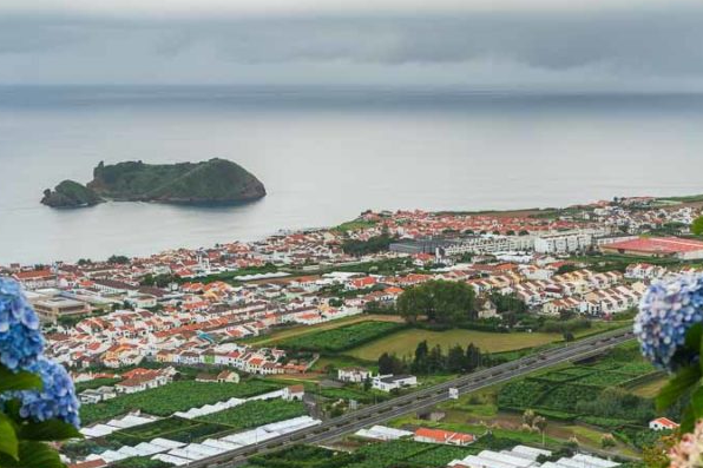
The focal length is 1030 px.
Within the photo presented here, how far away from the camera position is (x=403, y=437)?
13.6 metres

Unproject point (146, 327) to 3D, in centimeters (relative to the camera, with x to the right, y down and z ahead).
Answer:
(-427, 196, 2180)

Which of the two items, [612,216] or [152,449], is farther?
[612,216]

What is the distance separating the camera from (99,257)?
31700mm

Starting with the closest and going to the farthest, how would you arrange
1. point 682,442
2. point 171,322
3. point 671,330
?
point 682,442, point 671,330, point 171,322

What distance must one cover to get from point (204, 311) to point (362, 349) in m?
5.83

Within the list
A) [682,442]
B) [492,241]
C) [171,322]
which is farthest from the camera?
[492,241]

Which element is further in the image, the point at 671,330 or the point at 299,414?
the point at 299,414

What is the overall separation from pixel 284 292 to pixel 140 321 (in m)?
4.46

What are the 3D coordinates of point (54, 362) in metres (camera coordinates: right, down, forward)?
(-0.65, 0.28, 2.29)

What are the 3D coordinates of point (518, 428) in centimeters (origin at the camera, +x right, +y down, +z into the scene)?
(226, 264, 1376)

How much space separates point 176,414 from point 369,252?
1646 cm

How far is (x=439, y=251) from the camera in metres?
30.1

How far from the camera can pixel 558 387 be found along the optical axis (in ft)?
50.0

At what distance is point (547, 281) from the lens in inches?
920

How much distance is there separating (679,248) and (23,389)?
79.7ft

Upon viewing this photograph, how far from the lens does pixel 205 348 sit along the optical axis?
20.1 metres

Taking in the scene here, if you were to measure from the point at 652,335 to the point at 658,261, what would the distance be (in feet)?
72.6

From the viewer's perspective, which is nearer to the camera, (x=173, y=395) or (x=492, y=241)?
(x=173, y=395)

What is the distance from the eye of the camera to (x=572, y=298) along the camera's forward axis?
21.3 meters

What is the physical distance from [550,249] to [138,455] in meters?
18.0

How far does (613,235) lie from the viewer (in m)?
29.5

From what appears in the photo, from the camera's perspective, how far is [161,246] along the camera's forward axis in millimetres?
35069
